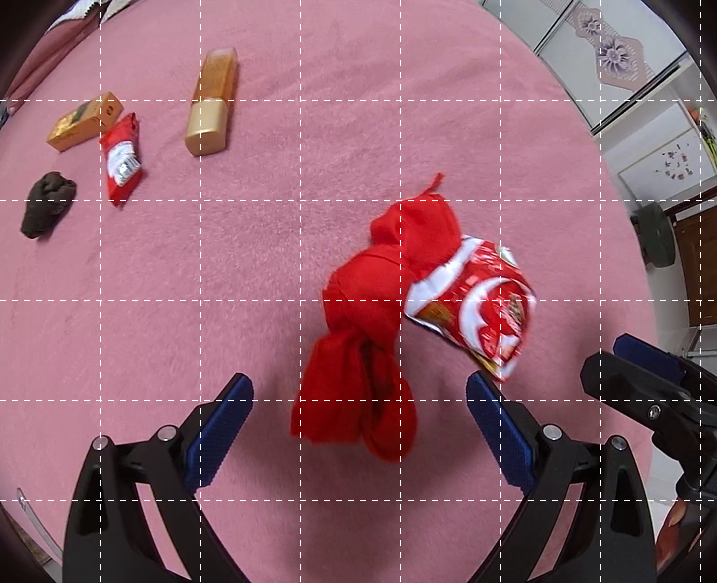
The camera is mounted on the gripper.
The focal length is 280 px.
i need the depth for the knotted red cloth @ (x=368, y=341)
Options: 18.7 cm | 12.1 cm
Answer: 12.1 cm
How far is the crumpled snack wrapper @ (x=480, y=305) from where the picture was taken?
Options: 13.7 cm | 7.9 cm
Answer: 13.7 cm
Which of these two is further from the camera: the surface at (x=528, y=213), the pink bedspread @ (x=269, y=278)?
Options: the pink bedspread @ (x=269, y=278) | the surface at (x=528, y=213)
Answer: the surface at (x=528, y=213)
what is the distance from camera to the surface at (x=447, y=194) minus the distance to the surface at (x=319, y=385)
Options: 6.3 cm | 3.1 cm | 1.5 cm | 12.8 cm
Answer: 6.3 cm
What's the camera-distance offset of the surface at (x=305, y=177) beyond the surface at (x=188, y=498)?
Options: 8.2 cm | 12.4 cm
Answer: 12.4 cm
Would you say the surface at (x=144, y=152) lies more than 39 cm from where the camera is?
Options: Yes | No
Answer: No
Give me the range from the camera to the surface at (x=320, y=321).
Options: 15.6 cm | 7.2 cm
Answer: 15.6 cm
